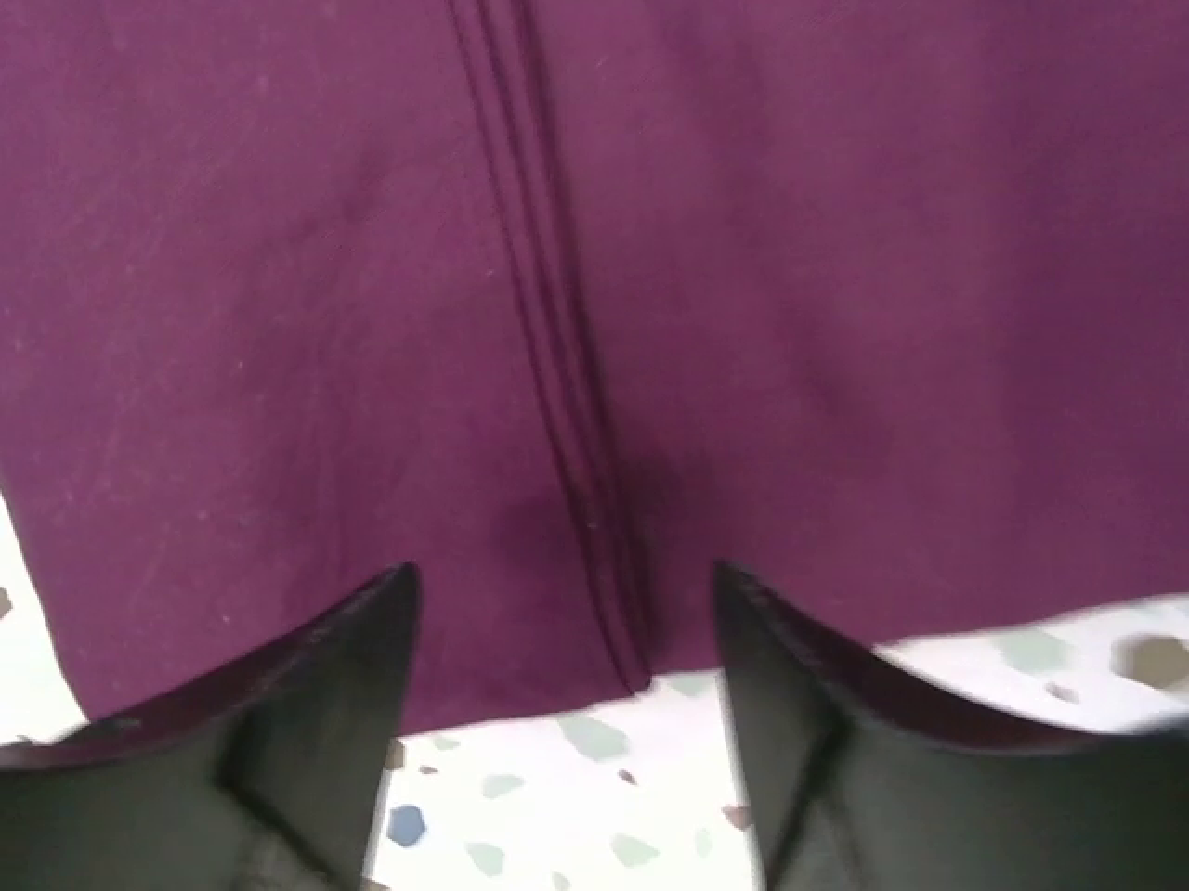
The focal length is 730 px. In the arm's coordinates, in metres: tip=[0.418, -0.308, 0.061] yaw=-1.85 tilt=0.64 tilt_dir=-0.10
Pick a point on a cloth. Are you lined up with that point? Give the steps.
Cloth: pixel (560, 305)
Spot straight below the gripper: (591, 516)
Offset right in the picture: about -0.008 m
Offset up in the picture: about 0.052 m
Picture right, in the arm's axes = (cos(yaw), sin(yaw)) = (cos(-1.85), sin(-1.85)) = (-0.276, -0.961)
Picture up, in the arm's axes = (-sin(yaw), cos(yaw)) = (0.961, -0.276)
Move = offset right * picture right + offset up * picture up = -0.008 * (-0.276, -0.961) + 0.052 * (0.961, -0.276) = (0.052, -0.007) m
New position = tip + move = (0.418, -0.308) + (0.052, -0.007) = (0.470, -0.315) m
Distance to move = sqrt(0.052^2 + (-0.007)^2) = 0.052 m
Lined up (within 0.02 m)? 0.052 >= 0.02, so no
